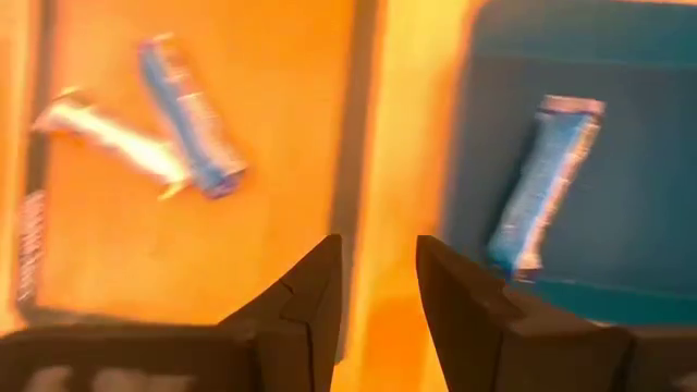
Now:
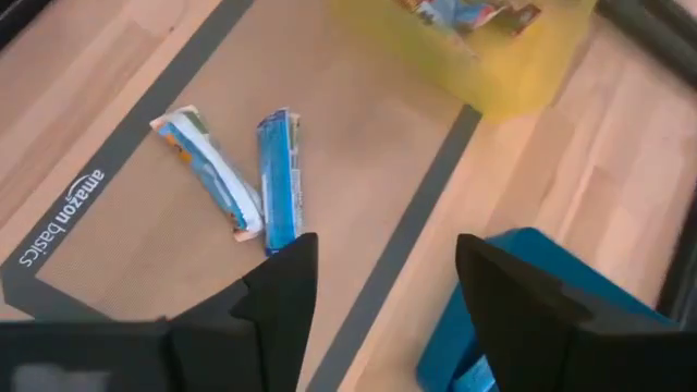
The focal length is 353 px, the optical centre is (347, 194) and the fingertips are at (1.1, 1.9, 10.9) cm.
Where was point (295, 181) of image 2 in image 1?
[199, 106]
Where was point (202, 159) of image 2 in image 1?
[98, 135]
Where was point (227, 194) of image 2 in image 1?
[135, 157]
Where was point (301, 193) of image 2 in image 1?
[214, 116]
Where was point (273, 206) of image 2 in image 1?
[186, 146]
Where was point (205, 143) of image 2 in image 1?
[91, 116]
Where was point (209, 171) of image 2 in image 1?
[110, 143]
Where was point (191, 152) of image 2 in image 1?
[84, 133]
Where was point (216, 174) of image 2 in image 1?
[114, 143]
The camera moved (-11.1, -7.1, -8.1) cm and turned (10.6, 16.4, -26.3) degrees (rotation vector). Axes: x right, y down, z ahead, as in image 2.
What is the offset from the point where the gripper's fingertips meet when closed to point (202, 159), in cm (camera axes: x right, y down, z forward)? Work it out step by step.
In image 1: (98, 135)
Lens distortion: small
Without the rotation = (98, 135) rotated by (-10.6, -16.4, 26.3) degrees = (-18, 39)
Parallax in x = -18 - 202 = -220 px
Pixels from centre = -18 - 347 = -365 px
Depth = (focal length × move right - pixels from centre × move ahead) / parallax = (353 × (-11.1) - (-365) × (-8.1)) / (-220) = (-3918.3 - 2956.5) / (-220) = -6874.8 / (-220) = 31.2 cm
Right of the camera = (x - centre x) × depth / focal length = (202 - 347) × 31.2 / 353 = -12.8 cm
Down from the camera = (y - centre y) × depth / focal length = (159 - 194) × 31.2 / 353 = -3.1 cm
From the fingertips = (right, down, depth) - fingertips = (-12.8, -3.1, 31.2) - (1.1, 1.9, 10.9) = (-13.9, -5.0, 20.3) cm
Between the fingers? no
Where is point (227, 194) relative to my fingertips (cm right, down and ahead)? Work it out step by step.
In image 1: (135, 157)
Lens distortion: small
Without the rotation = (135, 157) rotated by (-10.6, -16.4, 26.3) degrees = (14, 85)
Parallax in x = 14 - 227 = -213 px
Pixels from centre = 14 - 347 = -333 px
Depth = (focal length × move right - pixels from centre × move ahead) / parallax = (353 × (-11.1) - (-333) × (-8.1)) / (-213) = (-3918.3 - 2697.3) / (-213) = -6615.6 / (-213) = 31.1 cm
Right of the camera = (x - centre x) × depth / focal length = (227 - 347) × 31.1 / 353 = -10.6 cm
Down from the camera = (y - centre y) × depth / focal length = (194 - 194) × 31.1 / 353 = 0.0 cm
From the fingertips = (right, down, depth) - fingertips = (-10.6, 0.0, 31.1) - (1.1, 1.9, 10.9) = (-11.7, -1.9, 20.2) cm
Between the fingers? no
